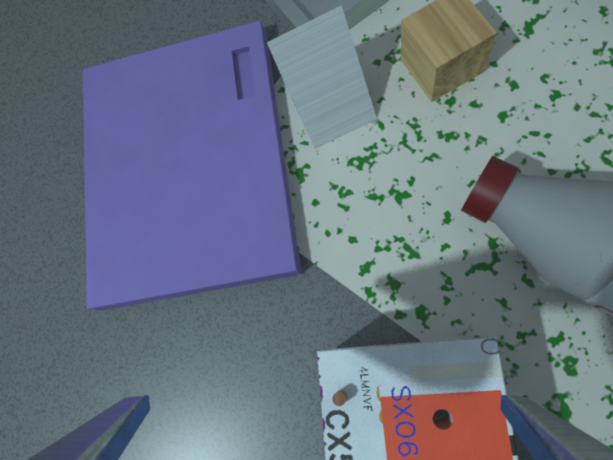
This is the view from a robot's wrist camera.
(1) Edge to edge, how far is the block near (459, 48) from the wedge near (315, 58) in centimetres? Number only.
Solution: 3
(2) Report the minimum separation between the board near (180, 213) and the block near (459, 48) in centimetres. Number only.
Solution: 8
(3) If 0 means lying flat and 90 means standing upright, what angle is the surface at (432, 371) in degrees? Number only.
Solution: 0
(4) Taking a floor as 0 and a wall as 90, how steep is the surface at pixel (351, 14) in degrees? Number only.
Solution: 89
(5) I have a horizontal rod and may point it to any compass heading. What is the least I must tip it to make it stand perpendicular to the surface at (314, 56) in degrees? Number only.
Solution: 31
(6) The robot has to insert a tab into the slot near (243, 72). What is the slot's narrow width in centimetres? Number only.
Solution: 1
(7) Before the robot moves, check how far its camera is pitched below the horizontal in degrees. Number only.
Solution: 72
